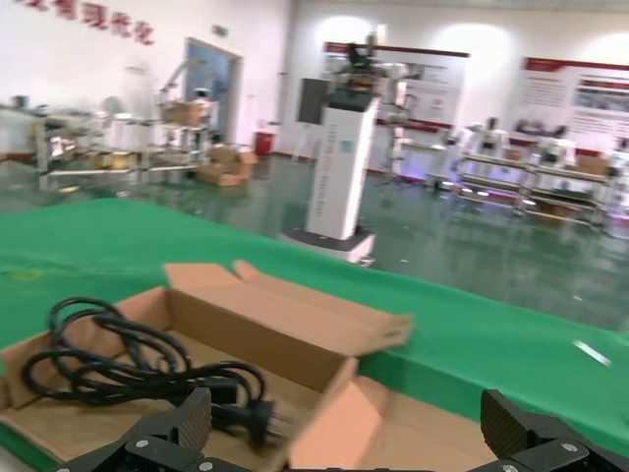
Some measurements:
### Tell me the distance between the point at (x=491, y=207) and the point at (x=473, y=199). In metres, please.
0.311 metres

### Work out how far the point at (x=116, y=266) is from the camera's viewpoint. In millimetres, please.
599 millimetres

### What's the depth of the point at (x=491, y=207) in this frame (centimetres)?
564.5 centimetres

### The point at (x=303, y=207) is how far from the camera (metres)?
4.332 metres

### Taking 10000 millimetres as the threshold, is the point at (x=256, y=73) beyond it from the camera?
no

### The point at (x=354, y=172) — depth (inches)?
95.6 inches

